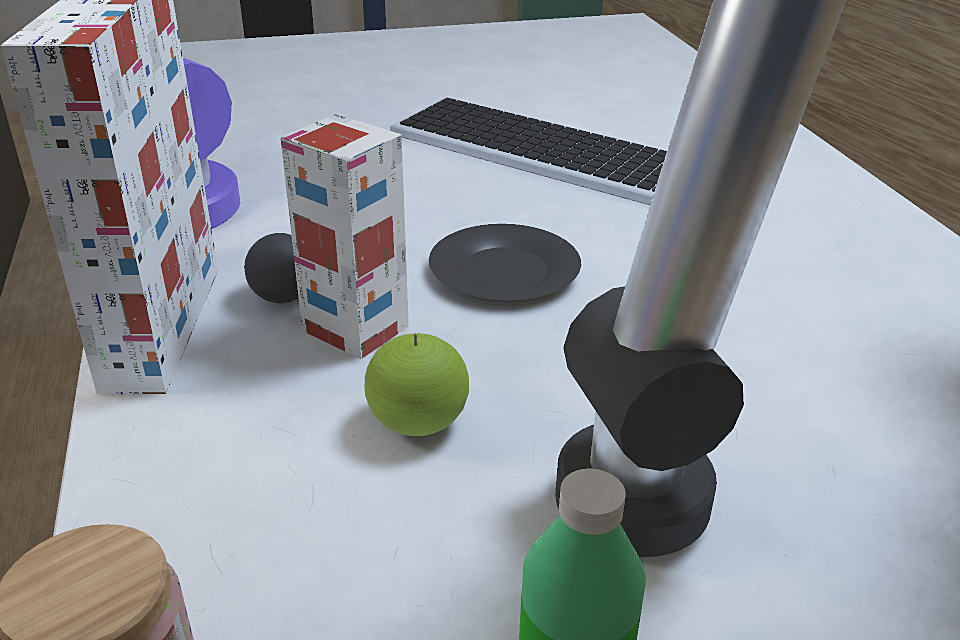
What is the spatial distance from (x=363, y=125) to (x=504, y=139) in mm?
442

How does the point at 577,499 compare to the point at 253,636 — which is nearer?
the point at 577,499

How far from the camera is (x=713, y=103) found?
0.50 m

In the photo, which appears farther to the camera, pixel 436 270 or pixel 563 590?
pixel 436 270

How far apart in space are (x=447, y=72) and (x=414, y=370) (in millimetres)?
866

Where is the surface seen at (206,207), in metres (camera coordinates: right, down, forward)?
(-0.264, -0.108, 0.900)

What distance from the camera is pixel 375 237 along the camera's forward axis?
30.63 inches

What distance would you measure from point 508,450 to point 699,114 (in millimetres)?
319

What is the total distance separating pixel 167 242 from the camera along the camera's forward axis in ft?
2.56

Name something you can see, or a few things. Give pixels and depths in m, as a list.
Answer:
- ball [272, 268]: 0.853 m
- box [118, 180]: 0.669 m

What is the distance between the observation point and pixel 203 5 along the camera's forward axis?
383.6 cm

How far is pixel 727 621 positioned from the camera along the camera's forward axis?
1.947ft

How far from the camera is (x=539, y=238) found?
3.233 feet

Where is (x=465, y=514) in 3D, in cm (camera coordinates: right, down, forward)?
(-1.0, 13.9, 66.8)

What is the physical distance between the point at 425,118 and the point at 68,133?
2.131ft

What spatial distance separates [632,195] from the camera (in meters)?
1.08

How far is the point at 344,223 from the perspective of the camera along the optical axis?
75.1cm

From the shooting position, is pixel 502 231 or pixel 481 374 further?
pixel 502 231
